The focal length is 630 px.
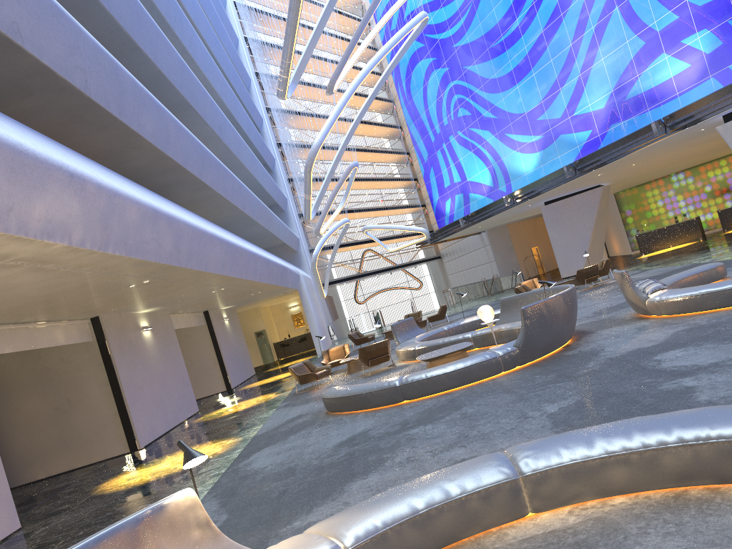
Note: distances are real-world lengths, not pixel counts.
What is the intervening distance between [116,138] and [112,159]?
1333 millimetres

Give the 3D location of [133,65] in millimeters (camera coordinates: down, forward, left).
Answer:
(-5762, 15821, 5810)

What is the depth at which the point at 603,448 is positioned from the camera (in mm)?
4432

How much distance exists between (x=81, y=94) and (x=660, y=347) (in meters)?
10.3

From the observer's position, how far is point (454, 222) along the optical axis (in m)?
35.6

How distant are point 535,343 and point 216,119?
14.1 m

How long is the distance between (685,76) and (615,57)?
3260 mm

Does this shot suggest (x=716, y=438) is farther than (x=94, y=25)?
No

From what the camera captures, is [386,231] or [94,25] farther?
[386,231]

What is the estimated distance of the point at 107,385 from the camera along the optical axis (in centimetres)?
1552

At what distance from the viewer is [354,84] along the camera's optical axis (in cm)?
2424

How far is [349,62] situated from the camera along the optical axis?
73.5 feet

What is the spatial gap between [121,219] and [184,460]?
5.33m

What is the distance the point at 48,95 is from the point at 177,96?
824 centimetres

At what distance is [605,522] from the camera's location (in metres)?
4.15

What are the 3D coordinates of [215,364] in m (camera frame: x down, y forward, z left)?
(2.86, 26.34, 6.25)

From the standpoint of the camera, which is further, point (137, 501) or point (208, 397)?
point (208, 397)

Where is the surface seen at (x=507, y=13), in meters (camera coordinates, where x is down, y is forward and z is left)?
(-12.81, 28.69, -6.39)

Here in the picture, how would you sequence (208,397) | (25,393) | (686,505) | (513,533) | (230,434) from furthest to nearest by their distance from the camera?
(208,397) > (25,393) > (230,434) > (513,533) > (686,505)

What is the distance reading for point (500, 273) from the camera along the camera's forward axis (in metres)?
46.0

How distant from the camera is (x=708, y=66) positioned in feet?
66.0

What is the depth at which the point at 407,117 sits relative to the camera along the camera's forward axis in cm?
4106

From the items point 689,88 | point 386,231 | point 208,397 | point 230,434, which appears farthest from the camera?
point 386,231
